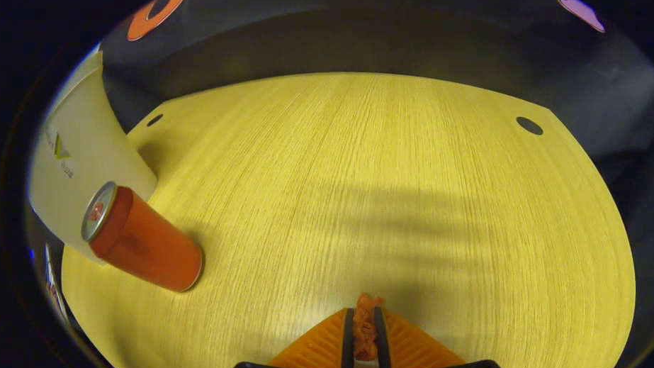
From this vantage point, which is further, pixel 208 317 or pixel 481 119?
pixel 481 119

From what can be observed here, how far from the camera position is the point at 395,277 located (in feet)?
0.485

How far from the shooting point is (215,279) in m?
0.165

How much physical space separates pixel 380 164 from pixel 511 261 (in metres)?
0.166

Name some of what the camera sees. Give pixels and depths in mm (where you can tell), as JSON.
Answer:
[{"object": "pop can", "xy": [144, 239]}, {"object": "small orange crumpled paper", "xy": [367, 303], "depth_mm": 129}]

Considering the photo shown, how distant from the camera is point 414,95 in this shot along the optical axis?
0.316 meters

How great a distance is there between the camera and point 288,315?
5.49 inches

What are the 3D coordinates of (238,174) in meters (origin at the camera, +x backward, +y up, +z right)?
(-0.241, 0.015, -0.100)

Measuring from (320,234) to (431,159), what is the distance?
14.5 cm

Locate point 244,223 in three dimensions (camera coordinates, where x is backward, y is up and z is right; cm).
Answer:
(-19.8, -3.9, -7.8)

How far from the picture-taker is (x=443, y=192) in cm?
19.1

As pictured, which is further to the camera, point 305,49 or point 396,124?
point 305,49

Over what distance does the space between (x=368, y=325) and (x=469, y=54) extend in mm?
466

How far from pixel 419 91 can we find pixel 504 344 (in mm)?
397

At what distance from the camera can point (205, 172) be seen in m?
0.255

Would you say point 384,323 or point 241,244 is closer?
point 384,323

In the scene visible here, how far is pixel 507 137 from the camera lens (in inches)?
9.31

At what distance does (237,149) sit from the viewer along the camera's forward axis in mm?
272
